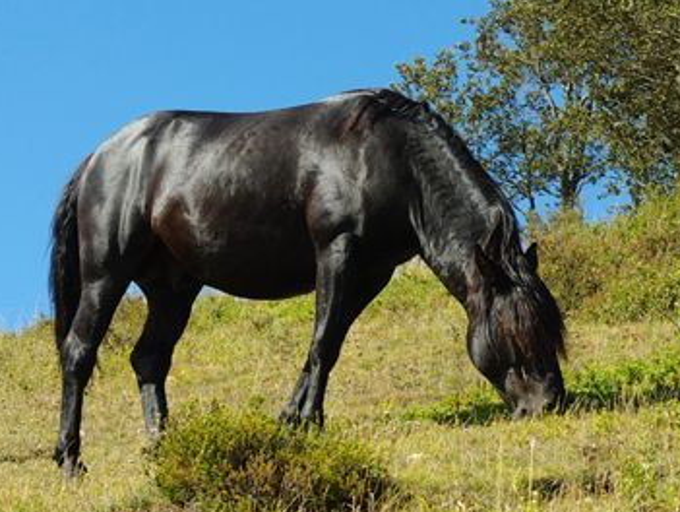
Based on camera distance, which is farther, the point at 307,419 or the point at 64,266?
the point at 64,266

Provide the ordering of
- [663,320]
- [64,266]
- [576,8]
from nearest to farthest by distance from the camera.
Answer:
1. [64,266]
2. [663,320]
3. [576,8]

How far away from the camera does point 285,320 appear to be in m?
21.8

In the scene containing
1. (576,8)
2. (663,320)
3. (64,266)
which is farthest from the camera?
(576,8)

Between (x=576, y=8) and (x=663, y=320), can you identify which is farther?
(x=576, y=8)

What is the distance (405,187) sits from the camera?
12.8m

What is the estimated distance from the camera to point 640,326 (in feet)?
60.4

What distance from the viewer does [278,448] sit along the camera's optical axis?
10046 millimetres

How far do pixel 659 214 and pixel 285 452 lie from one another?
13658mm

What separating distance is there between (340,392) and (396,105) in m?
4.81

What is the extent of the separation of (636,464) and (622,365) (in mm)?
8014

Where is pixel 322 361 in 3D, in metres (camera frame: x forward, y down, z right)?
(12.30, 0.87, -0.14)

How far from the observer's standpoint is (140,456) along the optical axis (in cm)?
1328

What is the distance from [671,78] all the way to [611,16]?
11.3 ft

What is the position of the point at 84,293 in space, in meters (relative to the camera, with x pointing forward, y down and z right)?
(13.49, 0.34, -2.31)

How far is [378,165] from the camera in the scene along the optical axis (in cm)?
1271

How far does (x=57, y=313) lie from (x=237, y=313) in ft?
28.5

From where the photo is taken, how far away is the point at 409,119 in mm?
13089

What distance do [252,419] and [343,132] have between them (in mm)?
3531

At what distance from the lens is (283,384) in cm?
1795

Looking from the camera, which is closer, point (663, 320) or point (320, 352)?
point (320, 352)

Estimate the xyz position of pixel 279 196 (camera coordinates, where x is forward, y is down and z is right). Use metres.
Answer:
(12.98, -0.52, -0.53)

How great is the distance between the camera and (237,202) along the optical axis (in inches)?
515
